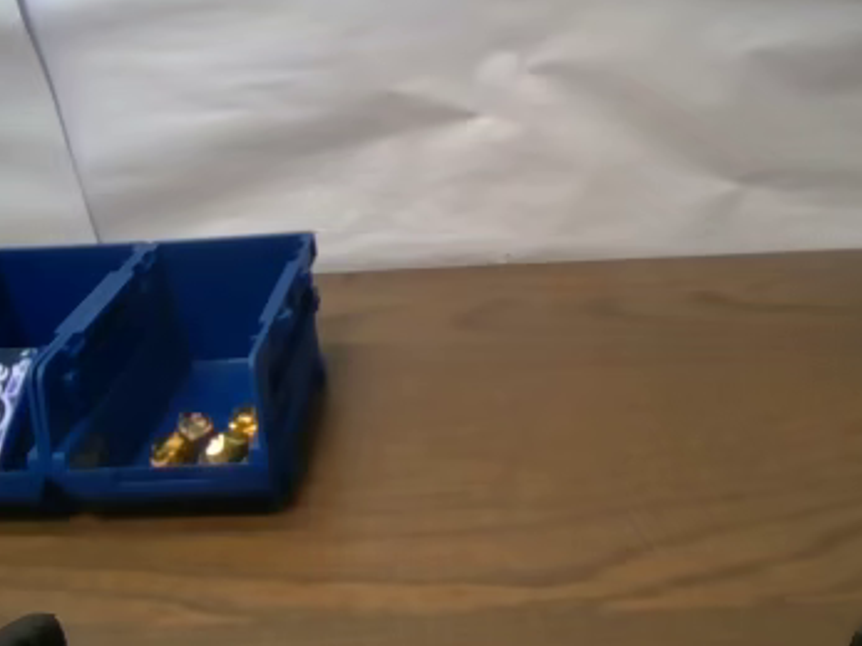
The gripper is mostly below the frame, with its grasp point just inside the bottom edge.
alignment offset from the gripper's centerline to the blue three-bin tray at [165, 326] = Left 17.9 centimeters; down 12.7 centimeters
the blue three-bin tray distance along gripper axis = 35.0 centimeters
